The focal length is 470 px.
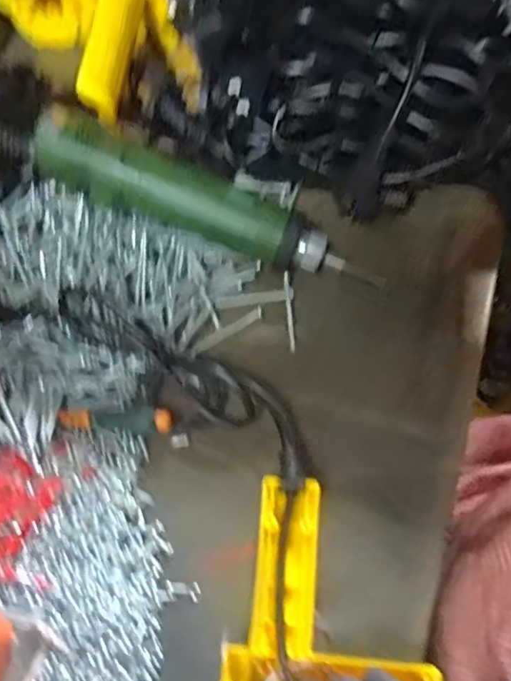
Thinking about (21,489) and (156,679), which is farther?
(21,489)

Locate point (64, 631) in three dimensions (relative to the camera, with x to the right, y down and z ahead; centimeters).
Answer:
(-10.9, 16.4, 22.9)

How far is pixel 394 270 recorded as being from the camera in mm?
379

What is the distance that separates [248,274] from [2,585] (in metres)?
0.265

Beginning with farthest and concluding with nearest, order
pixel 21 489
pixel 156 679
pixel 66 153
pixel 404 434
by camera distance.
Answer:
pixel 66 153 > pixel 404 434 > pixel 21 489 > pixel 156 679

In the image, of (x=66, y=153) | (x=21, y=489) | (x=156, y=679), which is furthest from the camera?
(x=66, y=153)

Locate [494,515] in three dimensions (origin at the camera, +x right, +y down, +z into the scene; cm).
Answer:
(14.7, 11.0, 27.8)

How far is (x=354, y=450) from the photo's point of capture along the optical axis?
0.304 metres

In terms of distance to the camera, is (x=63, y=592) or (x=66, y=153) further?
(x=66, y=153)

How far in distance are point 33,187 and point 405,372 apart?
28.8 centimetres

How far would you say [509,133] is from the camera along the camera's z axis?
1.259ft

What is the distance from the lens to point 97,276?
0.353 metres

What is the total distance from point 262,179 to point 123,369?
18.6 cm

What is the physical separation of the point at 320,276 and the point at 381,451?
5.37 inches

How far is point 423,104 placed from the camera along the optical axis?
36.2cm

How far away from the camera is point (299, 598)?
0.236 meters

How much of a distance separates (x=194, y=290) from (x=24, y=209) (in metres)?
0.137

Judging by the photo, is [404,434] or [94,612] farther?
[404,434]

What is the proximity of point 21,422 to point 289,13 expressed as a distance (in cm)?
30.3

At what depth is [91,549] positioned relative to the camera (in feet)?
0.860

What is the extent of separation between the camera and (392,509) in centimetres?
28.4

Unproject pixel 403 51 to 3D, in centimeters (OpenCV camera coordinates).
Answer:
(8.8, -16.1, 36.0)

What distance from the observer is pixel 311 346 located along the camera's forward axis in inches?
13.55
